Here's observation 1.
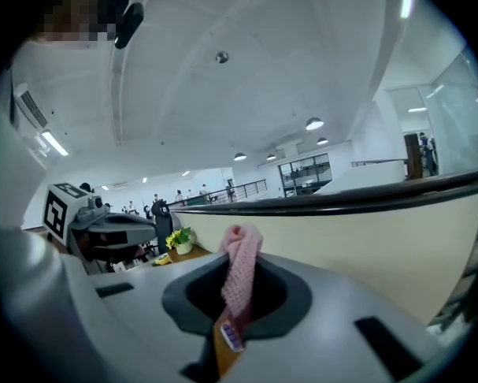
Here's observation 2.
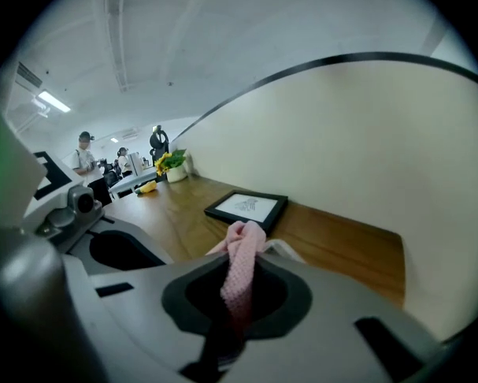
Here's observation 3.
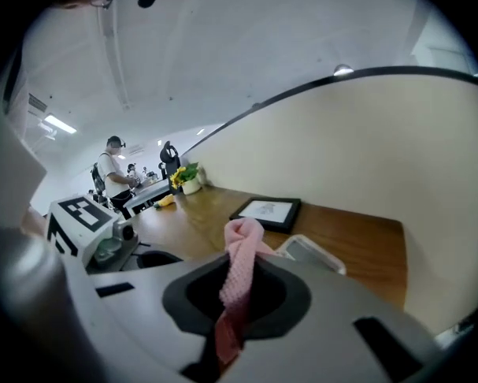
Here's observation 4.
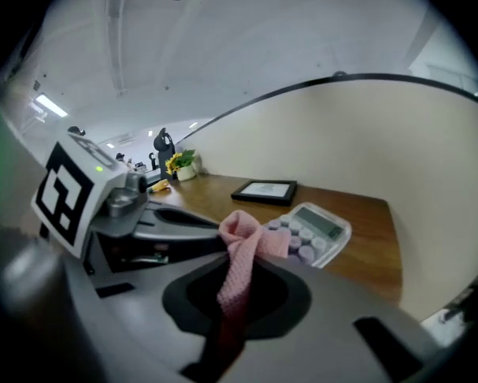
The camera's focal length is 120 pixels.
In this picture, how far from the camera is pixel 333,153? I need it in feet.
0.7 ft.

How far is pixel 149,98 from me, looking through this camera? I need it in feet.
8.4 ft.

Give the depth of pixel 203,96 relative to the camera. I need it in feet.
10.8 ft.

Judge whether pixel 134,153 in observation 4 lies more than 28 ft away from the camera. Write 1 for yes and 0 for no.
0

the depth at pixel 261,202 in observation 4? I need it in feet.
0.9 ft.

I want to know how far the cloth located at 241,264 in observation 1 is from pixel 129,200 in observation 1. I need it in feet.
18.5 ft.

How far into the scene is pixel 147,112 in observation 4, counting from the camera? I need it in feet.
9.1 ft.

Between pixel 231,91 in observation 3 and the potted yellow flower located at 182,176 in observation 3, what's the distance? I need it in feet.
14.9 ft.

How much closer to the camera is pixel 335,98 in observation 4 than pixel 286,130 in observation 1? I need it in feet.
14.9 ft.

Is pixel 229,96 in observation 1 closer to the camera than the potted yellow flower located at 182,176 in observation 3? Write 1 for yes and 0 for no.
0

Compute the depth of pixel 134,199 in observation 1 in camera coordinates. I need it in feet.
12.7 ft.

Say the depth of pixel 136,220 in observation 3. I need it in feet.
1.7 ft.

